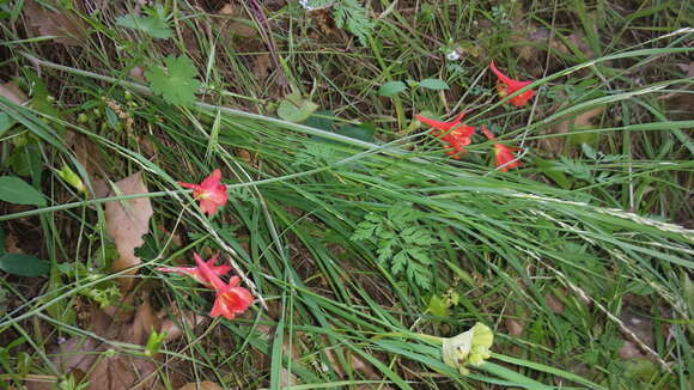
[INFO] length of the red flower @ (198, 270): 4.1 centimeters
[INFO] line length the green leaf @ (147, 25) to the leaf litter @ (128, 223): 11.9 centimeters
